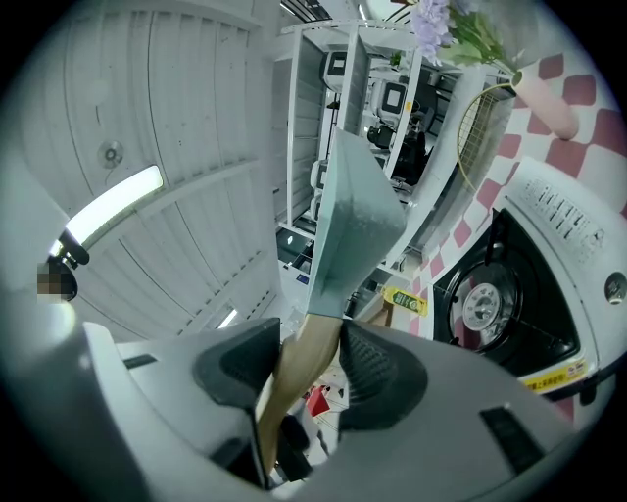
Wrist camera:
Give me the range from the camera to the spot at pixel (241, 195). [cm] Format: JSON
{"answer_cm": 213.2}
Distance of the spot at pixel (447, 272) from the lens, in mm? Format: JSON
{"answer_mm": 235}
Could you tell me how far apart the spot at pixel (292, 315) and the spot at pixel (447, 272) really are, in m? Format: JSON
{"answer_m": 4.165}
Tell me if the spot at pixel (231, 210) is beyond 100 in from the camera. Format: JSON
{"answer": false}
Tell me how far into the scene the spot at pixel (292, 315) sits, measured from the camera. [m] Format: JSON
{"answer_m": 3.896}
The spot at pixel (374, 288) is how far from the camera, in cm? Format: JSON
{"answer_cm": 40.4}
